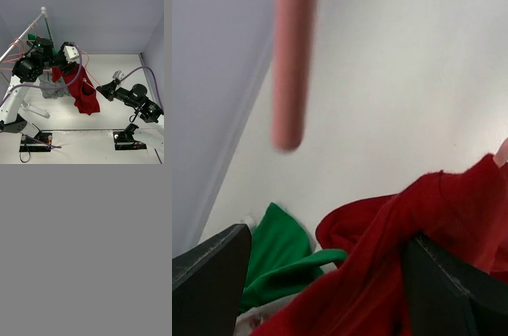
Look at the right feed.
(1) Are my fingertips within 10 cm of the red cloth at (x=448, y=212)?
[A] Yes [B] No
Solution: [A]
